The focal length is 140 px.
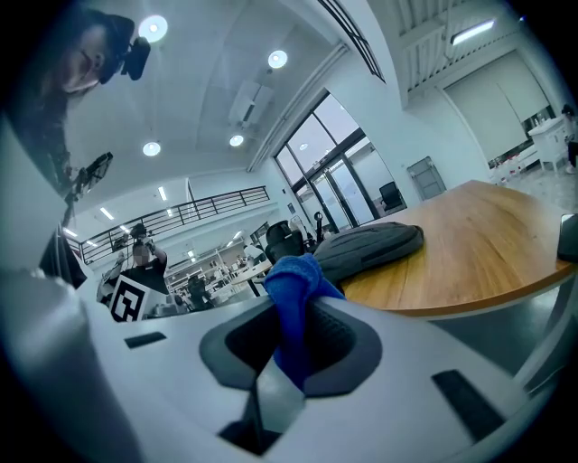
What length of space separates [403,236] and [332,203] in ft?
15.317

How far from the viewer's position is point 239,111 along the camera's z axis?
11.309 feet

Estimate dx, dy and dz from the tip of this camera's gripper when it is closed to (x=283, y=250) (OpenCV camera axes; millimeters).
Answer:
(-56, 181, 1202)

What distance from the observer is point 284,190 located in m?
5.839

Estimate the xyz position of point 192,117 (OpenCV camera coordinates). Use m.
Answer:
(-3.189, -3.614, 3.196)

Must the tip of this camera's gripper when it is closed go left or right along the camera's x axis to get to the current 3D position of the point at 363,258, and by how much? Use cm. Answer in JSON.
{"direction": "right", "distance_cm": 24.9}

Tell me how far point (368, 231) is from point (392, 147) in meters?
3.720

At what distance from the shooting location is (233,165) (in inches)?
229.93

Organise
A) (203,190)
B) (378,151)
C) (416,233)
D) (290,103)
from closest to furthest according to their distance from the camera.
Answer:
(416,233)
(378,151)
(290,103)
(203,190)

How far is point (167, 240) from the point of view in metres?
3.552

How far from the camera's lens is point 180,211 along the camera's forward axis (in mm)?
4131

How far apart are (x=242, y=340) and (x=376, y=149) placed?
4240mm

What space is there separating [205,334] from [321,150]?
524.2 cm

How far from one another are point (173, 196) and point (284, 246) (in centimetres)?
576.7

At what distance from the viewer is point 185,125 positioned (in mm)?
3305

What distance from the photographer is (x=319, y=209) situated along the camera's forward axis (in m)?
5.295

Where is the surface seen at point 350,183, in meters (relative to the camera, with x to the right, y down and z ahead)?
(1.973, -1.406, 4.075)

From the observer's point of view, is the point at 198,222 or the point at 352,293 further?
the point at 198,222

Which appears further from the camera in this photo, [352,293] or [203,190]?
[203,190]

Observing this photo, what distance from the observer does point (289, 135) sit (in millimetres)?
4958

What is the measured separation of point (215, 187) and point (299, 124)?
4263 mm

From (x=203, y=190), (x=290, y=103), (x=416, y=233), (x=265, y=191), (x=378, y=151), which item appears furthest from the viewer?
(x=265, y=191)

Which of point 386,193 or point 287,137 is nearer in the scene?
point 386,193

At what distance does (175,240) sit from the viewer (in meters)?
3.729

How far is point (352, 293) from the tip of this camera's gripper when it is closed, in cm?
37.5

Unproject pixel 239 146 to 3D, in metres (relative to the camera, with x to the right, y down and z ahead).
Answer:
(-2.364, -3.832, 5.728)

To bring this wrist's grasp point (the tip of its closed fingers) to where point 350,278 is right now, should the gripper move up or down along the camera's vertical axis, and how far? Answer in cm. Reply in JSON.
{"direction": "down", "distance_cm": 13.8}
